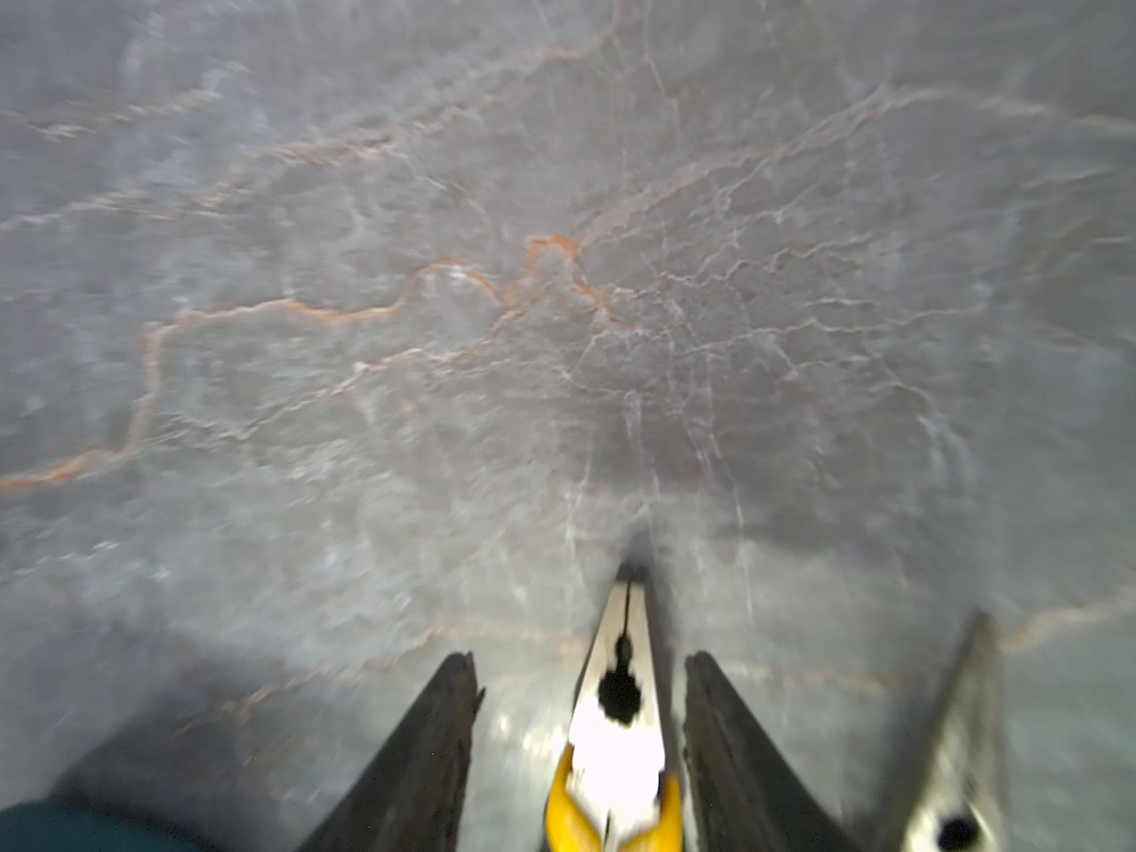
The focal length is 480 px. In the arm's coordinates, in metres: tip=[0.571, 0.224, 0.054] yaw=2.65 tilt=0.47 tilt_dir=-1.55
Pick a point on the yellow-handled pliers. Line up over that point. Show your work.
Yellow-handled pliers: pixel (614, 809)
Spot straight below the gripper: (601, 622)
Error right in the image ≈ 0.005 m
Error up in the image ≈ -0.041 m
Image right, in the arm's axes = (cos(yaw), sin(yaw)) = (cos(2.65), sin(2.65)) = (-0.882, 0.472)
Image up, in the arm's axes = (-sin(yaw), cos(yaw)) = (-0.472, -0.882)
Move = error right * image right + error up * image up = 0.005 * (-0.882, 0.472) + (-0.041) * (-0.472, -0.882) = (0.015, 0.039) m
Goal = tip + move = (0.571, 0.224) + (0.015, 0.039) = (0.586, 0.263) m
Length of the move = sqrt(0.015^2 + 0.039^2) = 0.042 m
Lined up before moving (within 0.02 m)? 0.042 >= 0.02, so no
